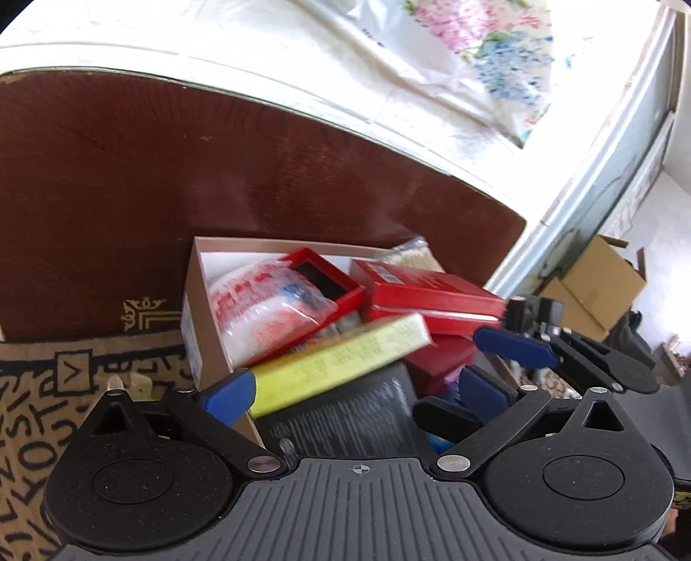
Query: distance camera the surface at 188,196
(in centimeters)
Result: It's about 23.0 centimeters away.
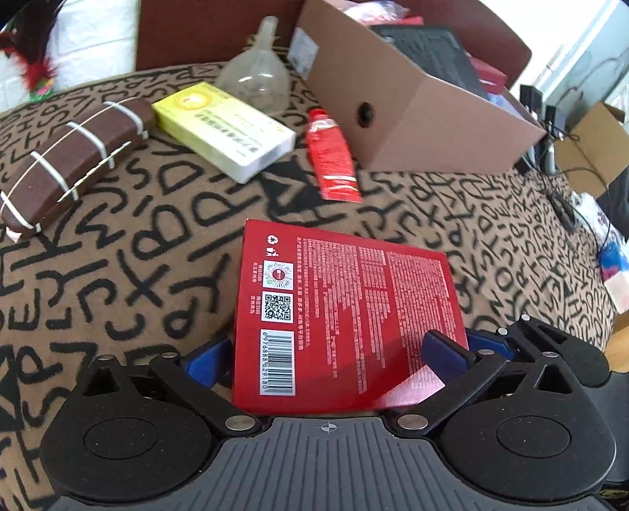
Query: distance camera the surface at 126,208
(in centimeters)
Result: It's about 17.2 centimeters away.
